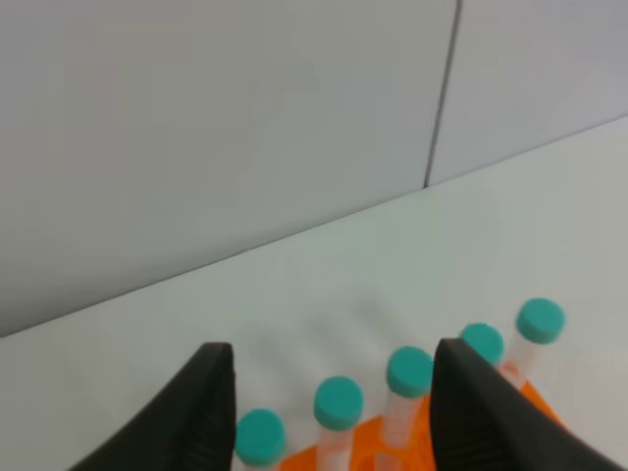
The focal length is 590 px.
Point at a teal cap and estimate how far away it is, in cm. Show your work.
Pixel: (339, 402)
Edges: (338, 376), (338, 431)
Span in pixels = 431 - 376 = 55 px
Actual span ~ 2.2 cm
Distance = focal length * actual span / span in pixels = 590 * 2.2 / 55 = 23.6 cm
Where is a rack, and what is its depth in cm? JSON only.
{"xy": [368, 446], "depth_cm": 30.0}
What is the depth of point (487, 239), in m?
0.479
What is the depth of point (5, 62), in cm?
28.8
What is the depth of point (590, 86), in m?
0.537
